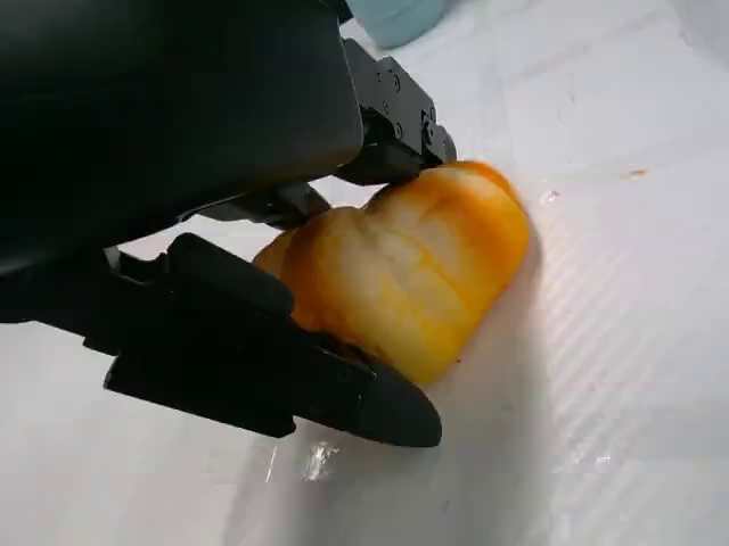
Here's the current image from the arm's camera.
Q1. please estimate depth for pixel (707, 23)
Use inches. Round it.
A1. 7 in

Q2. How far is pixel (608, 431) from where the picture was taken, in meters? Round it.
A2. 0.10 m

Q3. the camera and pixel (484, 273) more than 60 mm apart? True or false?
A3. True

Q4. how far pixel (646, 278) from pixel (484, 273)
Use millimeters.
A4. 43 mm

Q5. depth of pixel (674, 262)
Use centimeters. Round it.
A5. 12 cm

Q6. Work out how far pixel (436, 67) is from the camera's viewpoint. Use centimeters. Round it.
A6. 28 cm

